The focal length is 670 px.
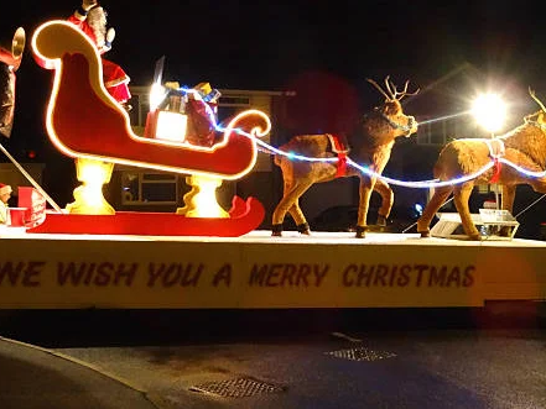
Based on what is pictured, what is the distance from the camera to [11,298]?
300 inches

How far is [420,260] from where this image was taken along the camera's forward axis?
9.01 metres

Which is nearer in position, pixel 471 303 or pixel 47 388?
pixel 47 388

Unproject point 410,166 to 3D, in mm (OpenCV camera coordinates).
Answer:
(6305, -1762, 30818)

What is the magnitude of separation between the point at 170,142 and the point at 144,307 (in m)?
2.48

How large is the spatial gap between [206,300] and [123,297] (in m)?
1.01

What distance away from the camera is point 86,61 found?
29.0 ft

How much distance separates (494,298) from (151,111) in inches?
218

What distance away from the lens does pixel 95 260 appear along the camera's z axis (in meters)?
7.84

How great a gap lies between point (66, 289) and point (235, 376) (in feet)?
7.43

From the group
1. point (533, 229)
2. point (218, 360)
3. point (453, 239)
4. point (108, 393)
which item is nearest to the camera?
point (108, 393)

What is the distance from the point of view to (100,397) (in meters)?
5.67

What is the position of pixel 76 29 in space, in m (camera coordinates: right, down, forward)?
(-2.59, -2.32, 8.74)

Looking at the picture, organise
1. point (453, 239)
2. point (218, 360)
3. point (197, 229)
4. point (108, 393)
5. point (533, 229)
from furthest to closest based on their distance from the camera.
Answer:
1. point (533, 229)
2. point (453, 239)
3. point (197, 229)
4. point (218, 360)
5. point (108, 393)

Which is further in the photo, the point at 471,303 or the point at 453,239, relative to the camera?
the point at 453,239

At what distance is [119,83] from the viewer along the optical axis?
9.63 metres

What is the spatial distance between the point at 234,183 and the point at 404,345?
18.8 meters

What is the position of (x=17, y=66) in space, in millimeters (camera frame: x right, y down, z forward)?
(-3420, -1859, 8873)

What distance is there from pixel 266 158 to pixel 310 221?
3376mm

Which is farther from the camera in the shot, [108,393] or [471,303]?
[471,303]

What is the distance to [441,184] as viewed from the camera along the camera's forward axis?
10.8 m

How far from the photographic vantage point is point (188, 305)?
8.18 meters

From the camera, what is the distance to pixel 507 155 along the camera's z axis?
439 inches
